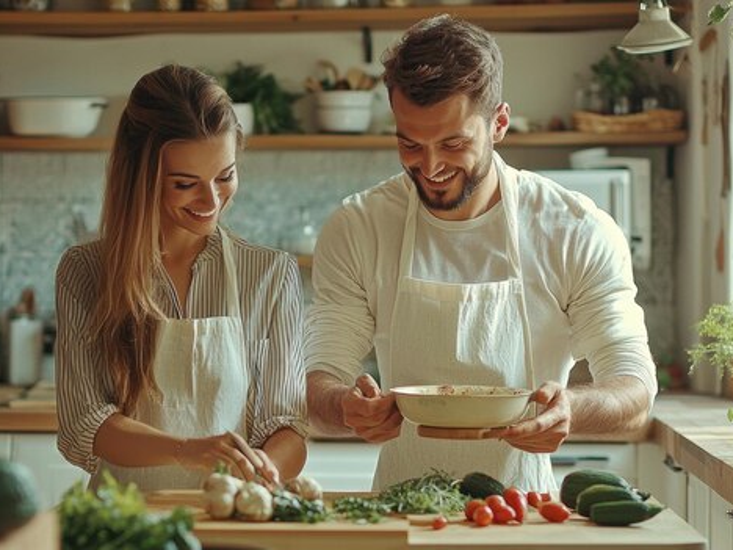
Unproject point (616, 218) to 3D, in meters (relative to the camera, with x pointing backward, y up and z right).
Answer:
(-5.24, 0.20, 0.89)

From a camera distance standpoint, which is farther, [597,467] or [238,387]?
[597,467]

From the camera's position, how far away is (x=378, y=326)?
10.1ft

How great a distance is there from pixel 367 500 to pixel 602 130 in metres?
3.05

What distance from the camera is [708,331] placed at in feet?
14.6

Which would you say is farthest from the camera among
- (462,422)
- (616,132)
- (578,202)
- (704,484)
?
(616,132)

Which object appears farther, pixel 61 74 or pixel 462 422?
pixel 61 74

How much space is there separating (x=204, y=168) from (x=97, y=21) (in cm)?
290

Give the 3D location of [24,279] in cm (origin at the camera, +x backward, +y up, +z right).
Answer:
(-568, -2, -134)

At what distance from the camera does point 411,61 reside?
2821 mm

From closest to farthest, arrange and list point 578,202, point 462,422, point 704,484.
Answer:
point 462,422 → point 578,202 → point 704,484

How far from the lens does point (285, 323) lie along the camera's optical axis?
9.44ft

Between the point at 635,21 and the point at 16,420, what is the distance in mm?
2685

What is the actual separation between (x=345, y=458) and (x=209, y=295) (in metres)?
2.04

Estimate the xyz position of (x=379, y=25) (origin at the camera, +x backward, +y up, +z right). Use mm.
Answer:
(-5569, 950, 51)

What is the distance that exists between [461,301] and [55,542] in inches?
58.7

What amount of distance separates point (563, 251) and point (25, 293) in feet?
10.4

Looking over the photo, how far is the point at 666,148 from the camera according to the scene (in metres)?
5.59

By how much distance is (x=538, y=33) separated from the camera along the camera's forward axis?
5.64m

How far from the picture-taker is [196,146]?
8.90 feet

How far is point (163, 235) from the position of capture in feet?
9.47

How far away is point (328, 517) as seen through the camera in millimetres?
2402

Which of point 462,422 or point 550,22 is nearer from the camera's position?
point 462,422
